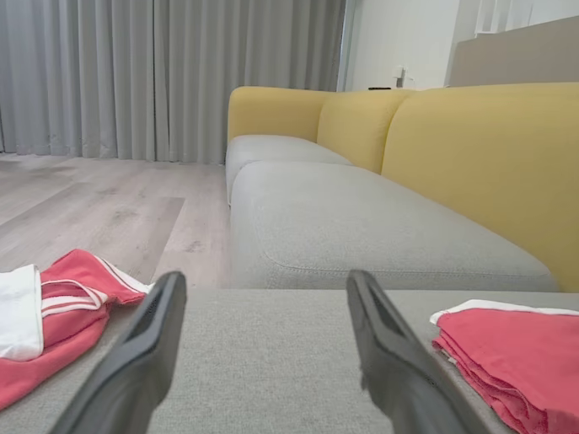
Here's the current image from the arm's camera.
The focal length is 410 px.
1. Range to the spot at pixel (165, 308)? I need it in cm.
8.4 centimeters.
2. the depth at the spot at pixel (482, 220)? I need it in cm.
105.3 centimeters.
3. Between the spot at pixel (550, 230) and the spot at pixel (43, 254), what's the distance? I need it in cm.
150.9 centimeters.
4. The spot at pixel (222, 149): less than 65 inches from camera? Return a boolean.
False
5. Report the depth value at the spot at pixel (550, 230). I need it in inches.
32.8 inches.
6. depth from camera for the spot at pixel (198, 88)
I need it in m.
3.527 meters.
